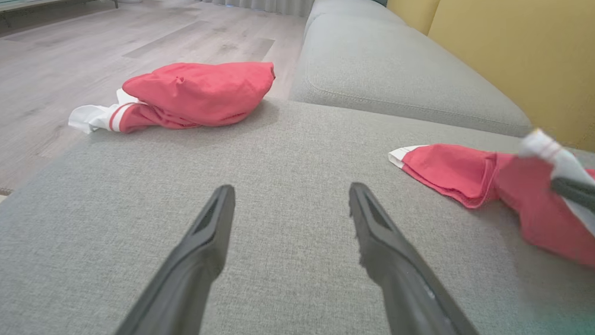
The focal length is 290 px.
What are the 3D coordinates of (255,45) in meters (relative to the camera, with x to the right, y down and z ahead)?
(-0.305, -0.891, 2.103)

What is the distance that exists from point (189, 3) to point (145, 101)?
3519 millimetres

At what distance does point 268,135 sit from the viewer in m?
0.349

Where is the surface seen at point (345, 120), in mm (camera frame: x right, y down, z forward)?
(69, -68, 419)

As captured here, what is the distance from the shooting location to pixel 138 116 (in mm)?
321

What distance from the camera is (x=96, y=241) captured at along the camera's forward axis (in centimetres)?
20.8

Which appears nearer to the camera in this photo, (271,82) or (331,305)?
(331,305)

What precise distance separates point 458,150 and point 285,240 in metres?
0.213

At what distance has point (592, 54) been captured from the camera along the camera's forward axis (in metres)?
0.585

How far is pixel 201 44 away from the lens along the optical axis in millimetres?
1940

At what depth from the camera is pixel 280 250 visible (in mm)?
219

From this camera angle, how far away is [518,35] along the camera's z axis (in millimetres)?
820

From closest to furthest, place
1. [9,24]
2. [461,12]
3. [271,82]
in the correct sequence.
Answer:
[271,82] < [461,12] < [9,24]

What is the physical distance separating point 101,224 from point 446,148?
337mm

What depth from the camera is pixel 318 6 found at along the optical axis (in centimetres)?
187.5

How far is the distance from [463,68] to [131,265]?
997mm

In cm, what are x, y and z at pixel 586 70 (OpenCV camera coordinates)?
(60.7, -20.3, 59.2)

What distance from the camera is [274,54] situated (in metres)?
1.954

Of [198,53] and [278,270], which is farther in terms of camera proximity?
[198,53]

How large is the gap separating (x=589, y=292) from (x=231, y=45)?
2151 millimetres

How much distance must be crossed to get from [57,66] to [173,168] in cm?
157.5

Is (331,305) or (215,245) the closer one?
(215,245)

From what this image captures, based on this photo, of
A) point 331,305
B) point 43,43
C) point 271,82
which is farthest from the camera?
point 43,43
